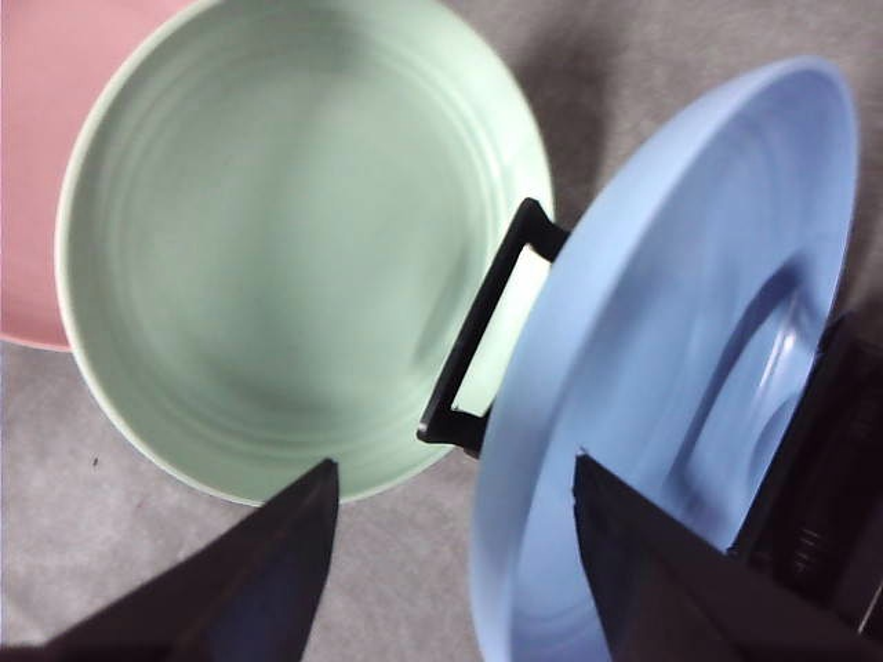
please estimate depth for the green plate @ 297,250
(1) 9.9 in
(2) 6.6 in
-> 1
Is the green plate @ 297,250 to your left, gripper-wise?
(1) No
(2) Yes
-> 2
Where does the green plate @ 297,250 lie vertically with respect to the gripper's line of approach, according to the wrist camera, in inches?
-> up: 0.4 in
